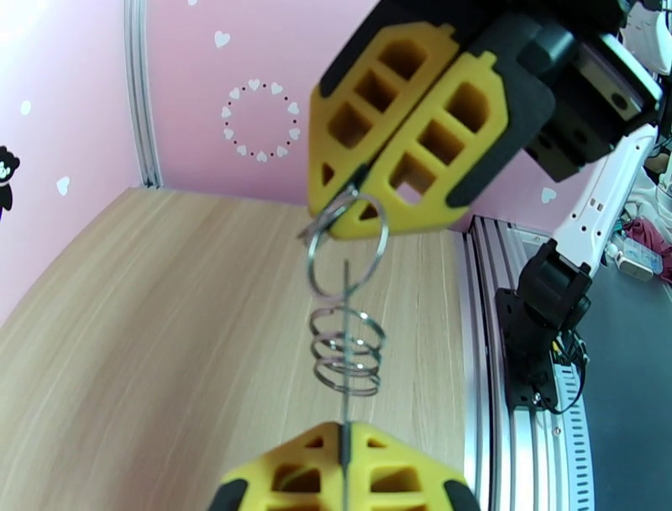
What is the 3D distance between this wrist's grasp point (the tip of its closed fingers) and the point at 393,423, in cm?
26.8

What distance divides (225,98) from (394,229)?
2.175ft

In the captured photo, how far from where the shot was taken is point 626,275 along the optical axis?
544 millimetres

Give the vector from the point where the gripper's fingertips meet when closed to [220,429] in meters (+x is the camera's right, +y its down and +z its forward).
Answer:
(-0.127, 0.118, 0.219)

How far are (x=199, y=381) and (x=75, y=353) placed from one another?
0.197m

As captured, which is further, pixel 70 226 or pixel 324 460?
pixel 70 226

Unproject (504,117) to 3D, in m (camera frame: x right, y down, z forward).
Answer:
(0.038, -0.034, 0.072)

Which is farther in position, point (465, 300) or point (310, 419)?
point (465, 300)

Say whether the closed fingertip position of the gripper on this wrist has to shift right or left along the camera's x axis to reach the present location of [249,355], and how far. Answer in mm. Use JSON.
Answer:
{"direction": "left", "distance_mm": 111}

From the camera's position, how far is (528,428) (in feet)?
1.052

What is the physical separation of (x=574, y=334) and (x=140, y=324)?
23.66 inches

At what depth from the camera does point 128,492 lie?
0.232 metres

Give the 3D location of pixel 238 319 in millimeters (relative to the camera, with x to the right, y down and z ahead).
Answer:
(-131, 70, 421)

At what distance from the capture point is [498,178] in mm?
614

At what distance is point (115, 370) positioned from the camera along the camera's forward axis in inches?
13.37

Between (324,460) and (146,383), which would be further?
(146,383)

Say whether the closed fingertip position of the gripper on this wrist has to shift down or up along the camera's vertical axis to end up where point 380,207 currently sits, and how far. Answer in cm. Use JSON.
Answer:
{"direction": "up", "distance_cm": 6.2}

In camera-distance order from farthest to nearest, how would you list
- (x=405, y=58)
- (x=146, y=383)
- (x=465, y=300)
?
(x=465, y=300)
(x=146, y=383)
(x=405, y=58)

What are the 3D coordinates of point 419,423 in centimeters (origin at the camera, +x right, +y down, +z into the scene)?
(7.7, 16.4, 32.9)

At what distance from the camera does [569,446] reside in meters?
0.293

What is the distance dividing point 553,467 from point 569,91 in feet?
1.220

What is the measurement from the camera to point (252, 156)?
0.684 m

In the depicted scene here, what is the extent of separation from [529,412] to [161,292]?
1.646ft

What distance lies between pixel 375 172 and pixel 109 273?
21.24 inches

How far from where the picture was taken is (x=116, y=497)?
8.77 inches

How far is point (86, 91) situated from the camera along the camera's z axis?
1.554 ft

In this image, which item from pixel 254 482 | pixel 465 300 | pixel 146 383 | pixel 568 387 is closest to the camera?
pixel 254 482
